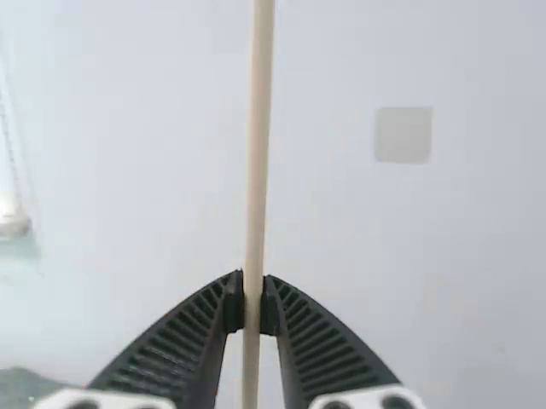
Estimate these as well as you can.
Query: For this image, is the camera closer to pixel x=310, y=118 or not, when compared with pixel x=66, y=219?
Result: yes
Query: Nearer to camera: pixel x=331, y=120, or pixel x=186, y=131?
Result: pixel x=331, y=120
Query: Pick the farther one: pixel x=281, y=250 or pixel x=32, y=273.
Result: pixel x=32, y=273
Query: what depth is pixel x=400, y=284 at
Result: 0.438 metres
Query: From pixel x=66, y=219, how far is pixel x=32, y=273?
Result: 0.139 metres
